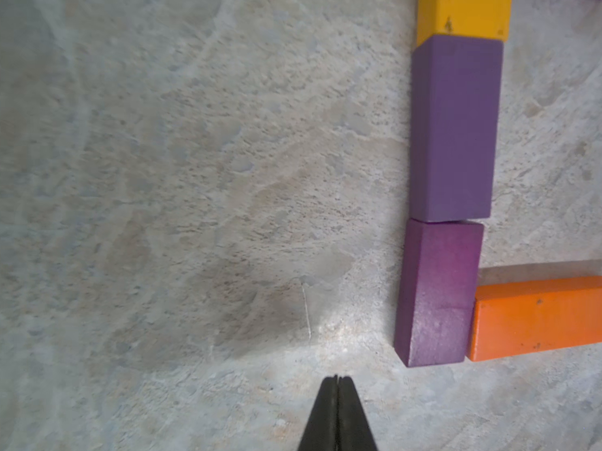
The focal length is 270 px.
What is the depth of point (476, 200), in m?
0.105
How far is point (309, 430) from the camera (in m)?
0.068
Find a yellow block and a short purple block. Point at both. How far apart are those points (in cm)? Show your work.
Yellow block: at (462, 5), depth ≈ 9.0 cm
Short purple block: at (441, 261), depth ≈ 10.8 cm
Gap across the image ≈ 8.2 cm
Depth gap = 10.8 - 9.0 = 1.8 cm
Straight-line distance = sqrt(gap across the image^2 + depth gap^2) = sqrt(8.2^2 + 1.8^2) = 8.4 cm
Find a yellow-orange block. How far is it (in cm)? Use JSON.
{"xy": [554, 314], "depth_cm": 12.6}
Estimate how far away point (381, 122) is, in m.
0.105
